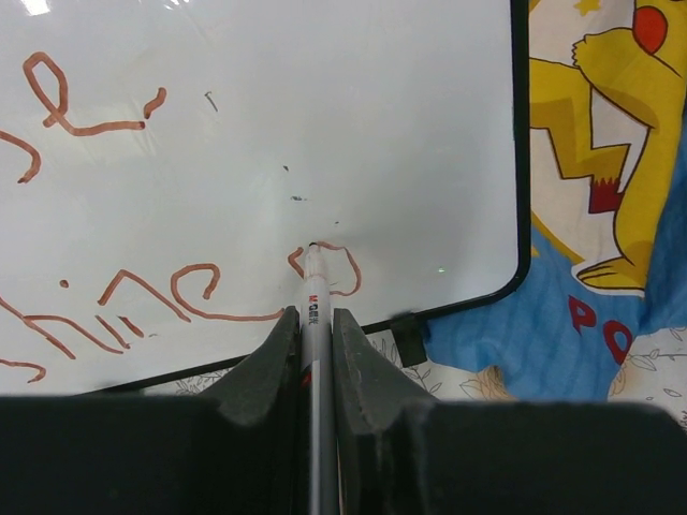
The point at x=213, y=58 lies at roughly 153 mm from the camera.
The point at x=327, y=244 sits 200 mm from the camera.
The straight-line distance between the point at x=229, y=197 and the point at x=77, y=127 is 58 mm.
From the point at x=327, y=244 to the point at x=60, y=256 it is 112 mm.
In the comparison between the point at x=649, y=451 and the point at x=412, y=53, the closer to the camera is the point at x=649, y=451.
